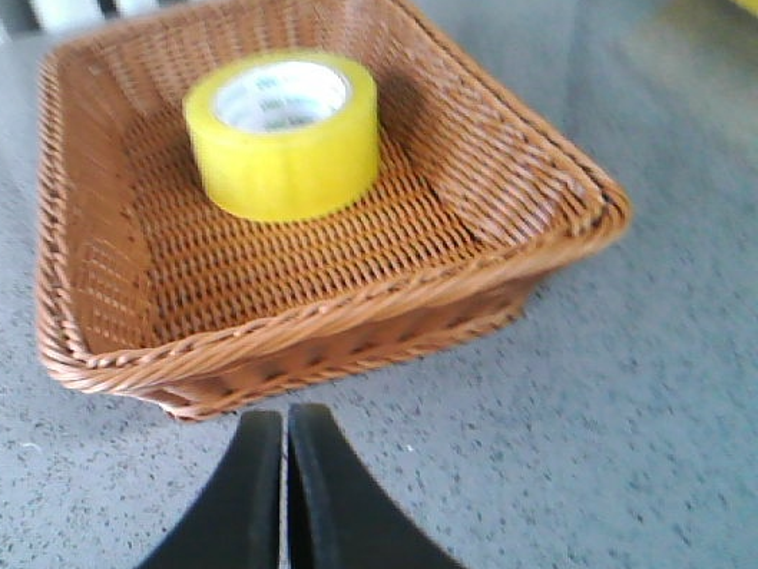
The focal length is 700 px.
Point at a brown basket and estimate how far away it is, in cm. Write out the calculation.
Position in the image: (182, 305)
Edges: (39, 256), (531, 112)
Size in the image = sqrt((531 - 39)^2 + (256 - 112)^2) = 513 px
True size: about 23.8 cm
Depth = focal length * true size / size in the image = 700 * 23.8 / 513 = 32.5 cm
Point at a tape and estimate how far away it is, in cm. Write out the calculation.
Position in the image: (323, 161)
Edges: (194, 147), (378, 124)
Size in the image = sqrt((378 - 194)^2 + (147 - 124)^2) = 185 px
True size: about 10.3 cm
Depth = focal length * true size / size in the image = 700 * 10.3 / 185 = 39.0 cm
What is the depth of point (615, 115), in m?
0.457
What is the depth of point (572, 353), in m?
0.314
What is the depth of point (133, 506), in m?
0.283
